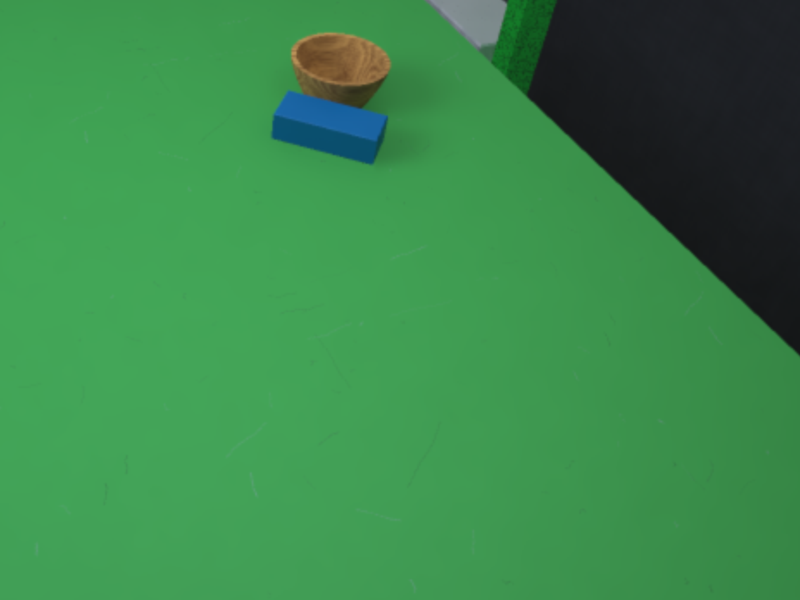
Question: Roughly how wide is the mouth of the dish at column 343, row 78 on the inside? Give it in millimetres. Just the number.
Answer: 71

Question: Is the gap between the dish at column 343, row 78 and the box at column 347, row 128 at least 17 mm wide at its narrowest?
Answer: No

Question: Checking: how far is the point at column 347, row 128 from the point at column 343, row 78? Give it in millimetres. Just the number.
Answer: 104

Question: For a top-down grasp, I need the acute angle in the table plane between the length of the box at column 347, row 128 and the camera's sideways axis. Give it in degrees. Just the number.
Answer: 13

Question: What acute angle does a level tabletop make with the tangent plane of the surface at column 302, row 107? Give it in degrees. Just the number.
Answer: 0

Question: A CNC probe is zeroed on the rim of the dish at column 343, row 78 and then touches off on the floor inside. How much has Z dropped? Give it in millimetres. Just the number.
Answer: 31

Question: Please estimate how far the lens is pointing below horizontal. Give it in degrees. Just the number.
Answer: 43

